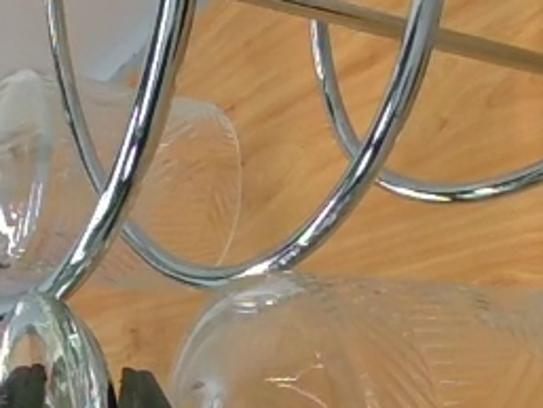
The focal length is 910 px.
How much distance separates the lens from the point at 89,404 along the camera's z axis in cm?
13.0

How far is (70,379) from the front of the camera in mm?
133

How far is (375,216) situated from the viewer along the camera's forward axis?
1.570 ft

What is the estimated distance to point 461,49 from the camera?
0.870ft

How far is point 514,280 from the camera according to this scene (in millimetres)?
391

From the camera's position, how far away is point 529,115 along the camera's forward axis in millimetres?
398

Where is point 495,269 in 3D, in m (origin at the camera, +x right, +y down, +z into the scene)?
(0.092, 0.028, 0.402)

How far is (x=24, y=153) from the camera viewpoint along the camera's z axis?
10.60 inches

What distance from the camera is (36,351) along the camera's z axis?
0.141 metres

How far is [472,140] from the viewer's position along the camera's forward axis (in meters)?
0.425

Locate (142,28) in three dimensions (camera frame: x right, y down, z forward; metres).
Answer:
(-0.114, -0.151, 0.789)

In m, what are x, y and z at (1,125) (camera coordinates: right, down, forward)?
(-0.083, -0.024, 0.271)
